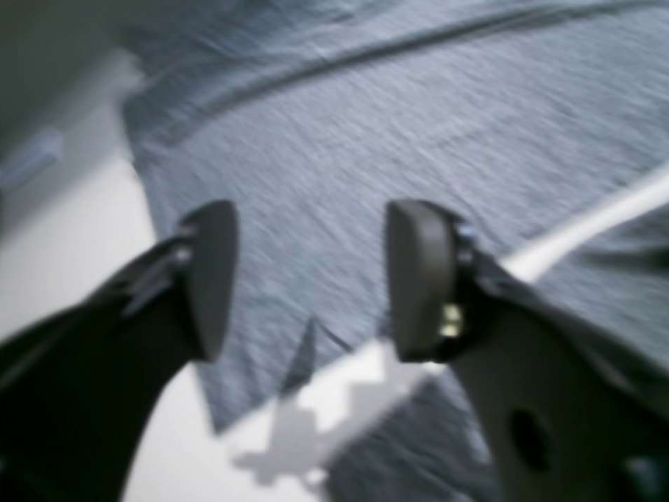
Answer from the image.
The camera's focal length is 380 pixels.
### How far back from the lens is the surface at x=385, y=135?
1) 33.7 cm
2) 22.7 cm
1

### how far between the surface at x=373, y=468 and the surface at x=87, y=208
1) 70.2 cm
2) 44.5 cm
2

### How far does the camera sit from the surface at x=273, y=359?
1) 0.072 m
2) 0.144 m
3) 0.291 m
3

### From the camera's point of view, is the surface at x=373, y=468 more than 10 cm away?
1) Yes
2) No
1

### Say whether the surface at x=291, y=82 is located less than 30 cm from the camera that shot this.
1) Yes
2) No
2

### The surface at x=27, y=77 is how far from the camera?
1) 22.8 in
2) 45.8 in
1

